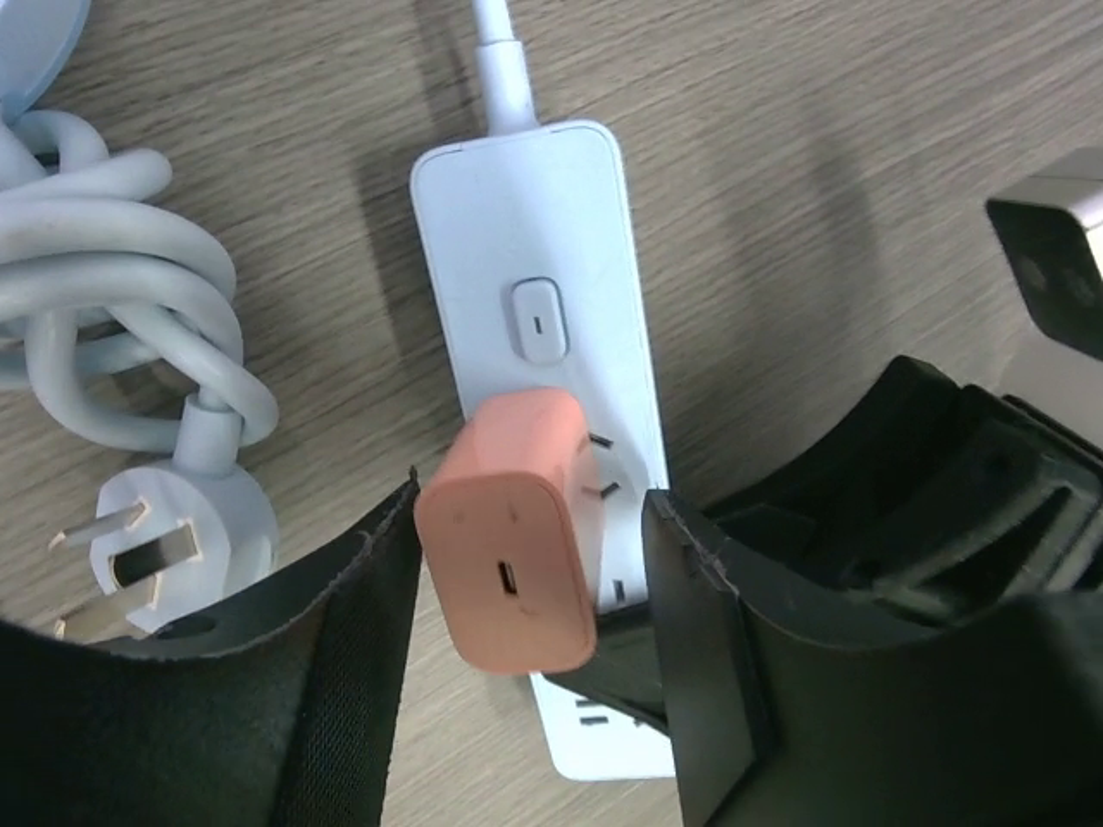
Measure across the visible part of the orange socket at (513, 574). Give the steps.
Physical span ≈ 5.5 cm
Endpoints: (500, 395), (521, 672)
Span in pixels = √((521 − 500)² + (672 − 395)²) = 278 px
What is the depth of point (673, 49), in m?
0.174
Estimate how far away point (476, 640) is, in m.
0.124
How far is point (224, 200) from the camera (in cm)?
14.2
